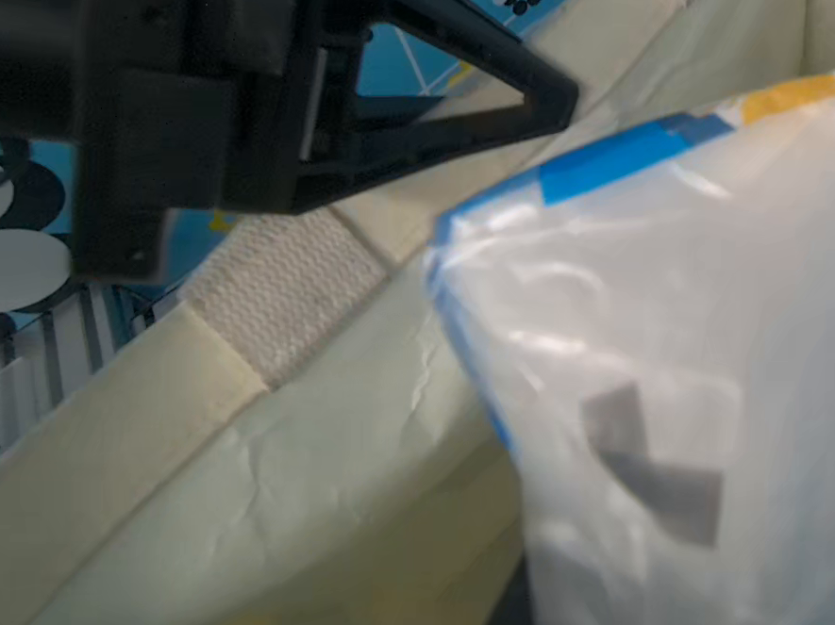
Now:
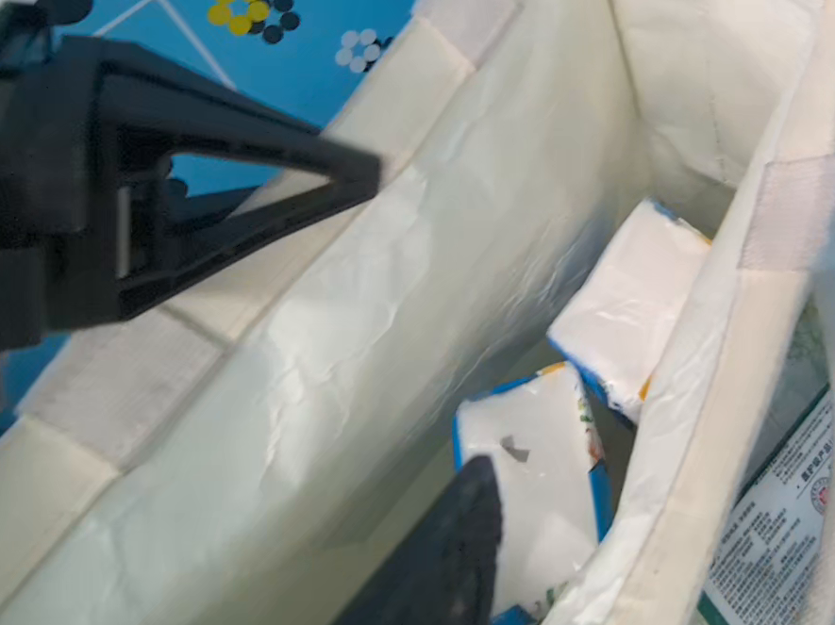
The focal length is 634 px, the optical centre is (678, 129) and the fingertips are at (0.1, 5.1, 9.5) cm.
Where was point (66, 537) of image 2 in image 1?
[207, 446]
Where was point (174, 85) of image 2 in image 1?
out of view
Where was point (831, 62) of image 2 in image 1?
out of view
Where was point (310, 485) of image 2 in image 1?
[449, 440]
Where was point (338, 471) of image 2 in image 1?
[476, 426]
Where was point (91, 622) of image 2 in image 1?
[219, 546]
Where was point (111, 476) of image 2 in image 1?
[259, 389]
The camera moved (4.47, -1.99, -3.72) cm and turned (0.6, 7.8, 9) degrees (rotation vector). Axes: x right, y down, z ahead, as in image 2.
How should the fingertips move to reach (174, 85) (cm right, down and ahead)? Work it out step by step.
Same point in image 1: out of view, so can't triangulate
Depth by eye ≈ 18.6 cm
Right of the camera = (x - centre x) × depth / focal length = (174 - 678) × 18.6 / 634 = -14.8 cm
Down from the camera = (y - centre y) × depth / focal length = (85 - 129) × 18.6 / 634 = -1.3 cm
Offset = (right, down, depth) - fingertips = (-14.8, -1.3, 18.6) - (0.1, 5.1, 9.5) = (-14.9, -6.4, 9.1) cm
Is that point where the fingertips would close? no
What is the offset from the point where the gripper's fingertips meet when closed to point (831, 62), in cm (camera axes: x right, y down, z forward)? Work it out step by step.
Same point in image 1: out of view, so can't triangulate
Depth by eye ≈ 23.3 cm
Right of the camera ≈ 5.6 cm
Down from the camera ≈ -2.3 cm
Offset = (right, down, depth) - fingertips = (5.6, -2.3, 23.3) - (0.1, 5.1, 9.5) = (5.5, -7.4, 13.8) cm
Is that point where the fingertips would close? no
